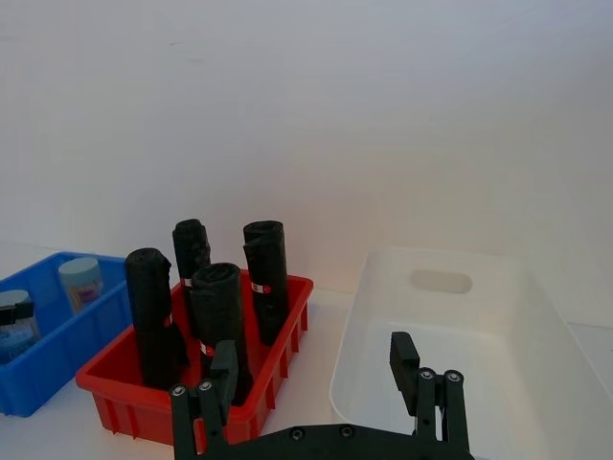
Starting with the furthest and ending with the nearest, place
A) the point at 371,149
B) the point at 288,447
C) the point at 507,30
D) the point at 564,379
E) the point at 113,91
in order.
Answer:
the point at 113,91 > the point at 371,149 > the point at 507,30 > the point at 564,379 > the point at 288,447

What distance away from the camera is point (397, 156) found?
51.5 centimetres

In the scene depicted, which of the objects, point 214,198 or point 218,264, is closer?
point 218,264

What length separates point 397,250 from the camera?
0.500 meters

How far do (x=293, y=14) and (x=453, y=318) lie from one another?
1.483 feet

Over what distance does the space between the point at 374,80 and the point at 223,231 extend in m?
0.336

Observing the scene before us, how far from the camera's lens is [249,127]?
1.836 ft

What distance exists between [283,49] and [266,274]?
0.995ft

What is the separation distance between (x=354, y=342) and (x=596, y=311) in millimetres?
367

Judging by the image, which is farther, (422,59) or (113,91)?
(113,91)

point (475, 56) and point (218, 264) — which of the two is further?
point (475, 56)

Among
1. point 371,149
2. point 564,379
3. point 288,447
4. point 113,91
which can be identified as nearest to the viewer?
point 288,447

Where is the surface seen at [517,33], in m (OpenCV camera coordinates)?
(0.243, -0.226, 0.427)

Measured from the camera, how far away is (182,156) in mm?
608

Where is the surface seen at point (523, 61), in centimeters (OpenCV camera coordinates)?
(25.4, -19.6, 43.5)

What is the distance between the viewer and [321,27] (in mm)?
483

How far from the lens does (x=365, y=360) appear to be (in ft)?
1.505

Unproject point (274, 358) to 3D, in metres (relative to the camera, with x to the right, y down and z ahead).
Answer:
(-0.030, 0.127, 0.371)

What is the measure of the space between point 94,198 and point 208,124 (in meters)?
0.284

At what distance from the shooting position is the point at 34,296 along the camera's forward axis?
1.812ft

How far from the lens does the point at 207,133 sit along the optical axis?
1.909 ft

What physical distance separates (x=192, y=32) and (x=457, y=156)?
408 millimetres

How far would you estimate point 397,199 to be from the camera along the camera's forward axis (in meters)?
0.536
